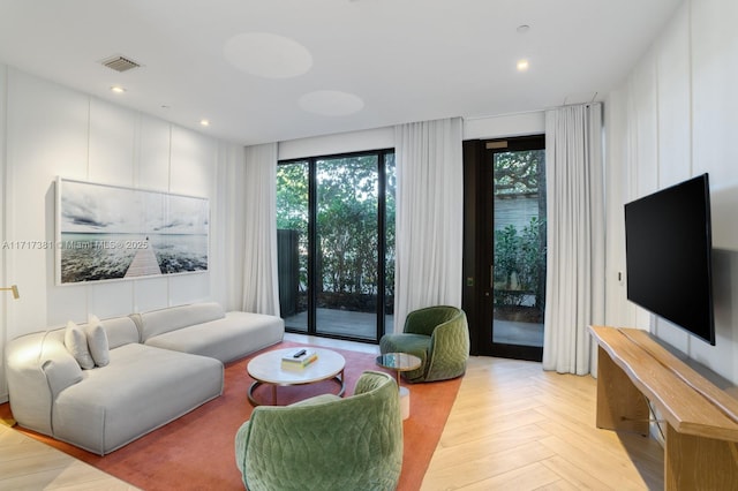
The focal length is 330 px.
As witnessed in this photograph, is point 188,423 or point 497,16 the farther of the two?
point 188,423

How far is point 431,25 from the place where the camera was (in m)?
2.31

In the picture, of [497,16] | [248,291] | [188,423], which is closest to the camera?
[497,16]

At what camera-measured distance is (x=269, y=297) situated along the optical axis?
521 centimetres

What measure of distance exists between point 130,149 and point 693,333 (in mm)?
5097

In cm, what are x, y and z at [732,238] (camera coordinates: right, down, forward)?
(185, -4, 169)

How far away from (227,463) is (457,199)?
136 inches

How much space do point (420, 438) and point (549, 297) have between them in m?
2.28

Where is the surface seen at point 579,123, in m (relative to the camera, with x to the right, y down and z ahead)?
(2.31, -1.33, 3.63)

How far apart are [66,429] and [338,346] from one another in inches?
113

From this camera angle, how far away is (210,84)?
319cm

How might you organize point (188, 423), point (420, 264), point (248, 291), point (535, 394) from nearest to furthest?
point (188, 423) → point (535, 394) → point (420, 264) → point (248, 291)

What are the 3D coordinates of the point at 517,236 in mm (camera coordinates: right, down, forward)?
(1822, -106, 4078)

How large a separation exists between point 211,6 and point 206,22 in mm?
189

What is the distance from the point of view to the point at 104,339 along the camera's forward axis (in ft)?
9.38

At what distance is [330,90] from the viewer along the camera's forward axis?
131 inches

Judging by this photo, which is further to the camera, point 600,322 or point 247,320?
point 247,320

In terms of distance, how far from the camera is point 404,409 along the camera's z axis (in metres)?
2.68

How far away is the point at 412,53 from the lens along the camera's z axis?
8.73ft

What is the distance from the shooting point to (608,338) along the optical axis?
94.0 inches

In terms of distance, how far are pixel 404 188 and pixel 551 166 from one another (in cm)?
172

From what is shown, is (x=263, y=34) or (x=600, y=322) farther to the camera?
(x=600, y=322)

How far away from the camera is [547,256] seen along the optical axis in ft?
12.5
